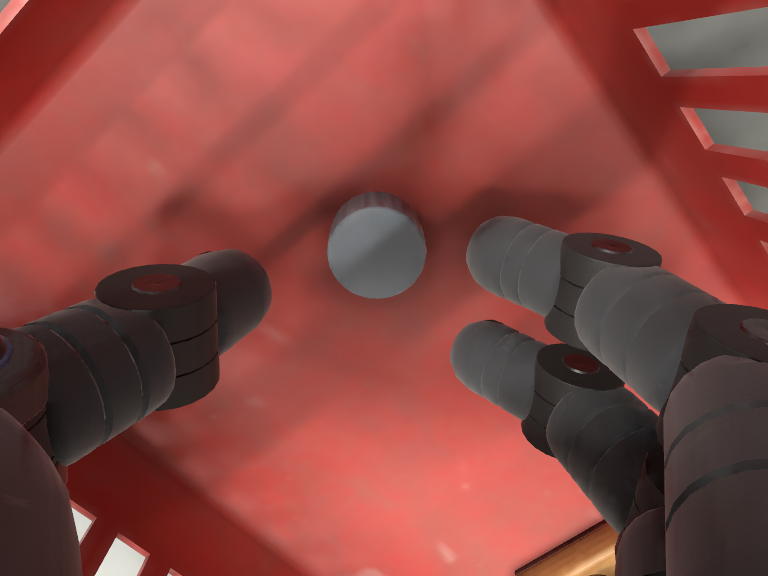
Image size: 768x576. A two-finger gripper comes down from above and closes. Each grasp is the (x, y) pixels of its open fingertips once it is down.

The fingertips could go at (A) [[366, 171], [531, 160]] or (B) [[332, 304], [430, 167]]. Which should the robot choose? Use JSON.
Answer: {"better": "B", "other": "finger_hits_object"}

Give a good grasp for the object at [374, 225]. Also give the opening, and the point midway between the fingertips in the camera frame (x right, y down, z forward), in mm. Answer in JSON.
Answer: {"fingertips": [[297, 241], [455, 236]], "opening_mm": 53, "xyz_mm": [-3, -17, 192]}

